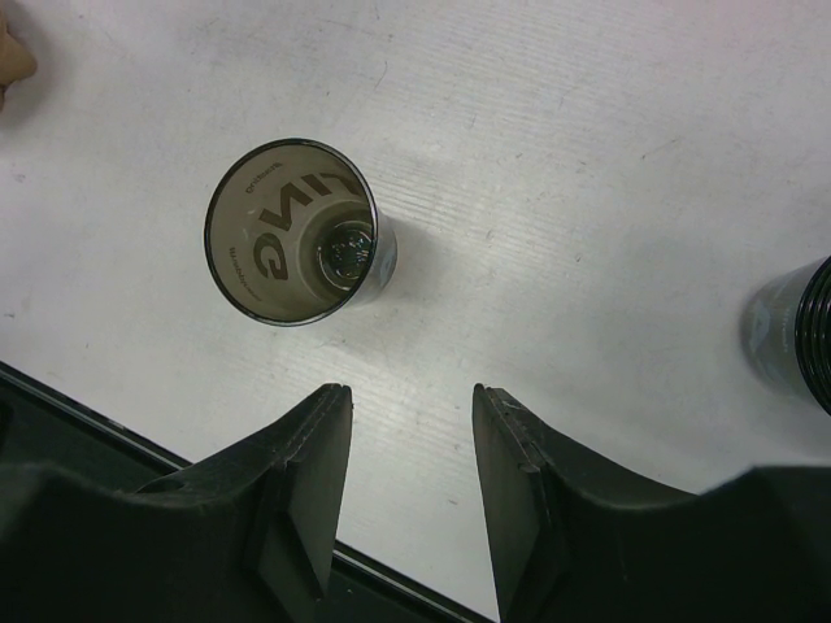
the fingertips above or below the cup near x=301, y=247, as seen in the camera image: below
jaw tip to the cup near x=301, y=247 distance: 197 mm
